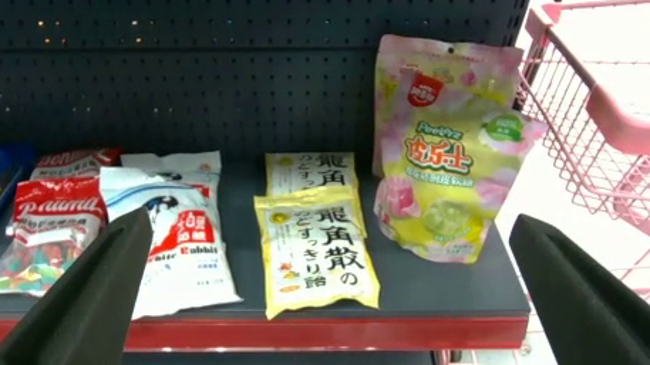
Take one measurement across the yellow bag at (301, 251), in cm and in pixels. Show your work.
True span ≈ 12.1 cm
Opposite edges: (263, 256), (365, 245)
Span in pixels = √((365 − 263)² + (256 − 245)²) = 103 px
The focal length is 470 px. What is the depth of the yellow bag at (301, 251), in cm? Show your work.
Depth = focal length × true span / span in pixels = 470 × 12.1 / 103 = 55.2 cm
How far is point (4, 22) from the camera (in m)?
0.58
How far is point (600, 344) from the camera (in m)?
0.09
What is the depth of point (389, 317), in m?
0.52
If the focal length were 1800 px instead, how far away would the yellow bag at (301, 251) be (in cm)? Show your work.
Depth = focal length × true span / span in pixels = 1800 × 12.1 / 103 = 211.5 cm
